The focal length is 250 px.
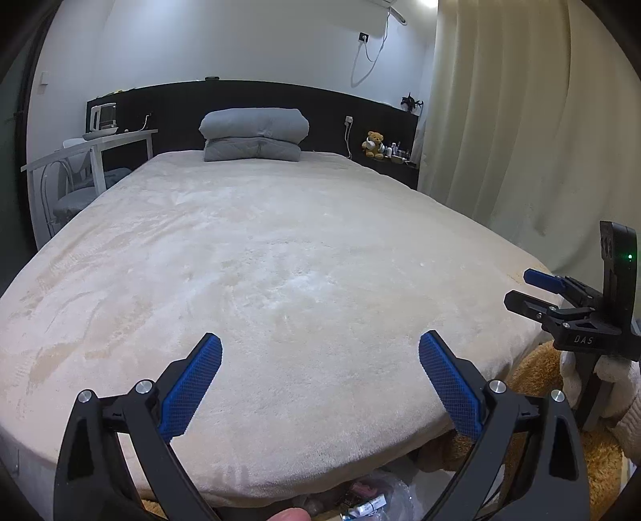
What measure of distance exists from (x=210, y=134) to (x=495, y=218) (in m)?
1.868

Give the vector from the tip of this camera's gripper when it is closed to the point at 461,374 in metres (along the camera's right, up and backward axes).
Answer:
(0.052, -0.005, 0.056)

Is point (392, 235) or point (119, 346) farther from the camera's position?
point (392, 235)

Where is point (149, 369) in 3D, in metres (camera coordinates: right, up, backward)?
(-0.174, -0.103, -0.189)

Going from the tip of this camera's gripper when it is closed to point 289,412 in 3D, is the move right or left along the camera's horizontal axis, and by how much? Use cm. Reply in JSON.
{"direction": "left", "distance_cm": 3.1}

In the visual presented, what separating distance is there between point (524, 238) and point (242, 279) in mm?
1438

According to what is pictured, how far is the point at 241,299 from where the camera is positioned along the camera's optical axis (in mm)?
316

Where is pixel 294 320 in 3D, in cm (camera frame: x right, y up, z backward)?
(-3.4, -6.5, -29.8)

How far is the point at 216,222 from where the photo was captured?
49.7cm

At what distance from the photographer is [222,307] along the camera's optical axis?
0.293 metres

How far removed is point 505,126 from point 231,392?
1905mm

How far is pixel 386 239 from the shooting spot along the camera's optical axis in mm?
549

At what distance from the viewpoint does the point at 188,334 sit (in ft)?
0.795

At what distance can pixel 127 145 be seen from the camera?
1.293 meters

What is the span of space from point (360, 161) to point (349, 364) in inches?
82.92

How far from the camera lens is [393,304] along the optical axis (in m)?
0.346

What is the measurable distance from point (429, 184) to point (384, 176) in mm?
916

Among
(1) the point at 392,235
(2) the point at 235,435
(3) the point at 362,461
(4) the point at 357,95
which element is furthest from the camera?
(4) the point at 357,95

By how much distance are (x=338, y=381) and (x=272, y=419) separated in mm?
82

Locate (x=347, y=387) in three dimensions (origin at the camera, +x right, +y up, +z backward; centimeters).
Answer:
(2.7, -12.7, -23.9)

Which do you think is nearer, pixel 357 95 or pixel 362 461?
pixel 362 461

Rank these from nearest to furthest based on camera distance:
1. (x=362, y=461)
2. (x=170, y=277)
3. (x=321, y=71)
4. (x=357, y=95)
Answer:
(x=362, y=461) < (x=170, y=277) < (x=321, y=71) < (x=357, y=95)

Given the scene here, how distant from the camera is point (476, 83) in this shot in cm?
122.1

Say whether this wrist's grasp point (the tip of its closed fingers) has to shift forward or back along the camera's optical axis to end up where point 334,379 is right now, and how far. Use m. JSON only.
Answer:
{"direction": "forward", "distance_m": 0.113}

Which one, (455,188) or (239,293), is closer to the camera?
(239,293)

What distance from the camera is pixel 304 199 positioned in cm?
70.2

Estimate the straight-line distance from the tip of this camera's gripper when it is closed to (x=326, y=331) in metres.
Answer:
0.165
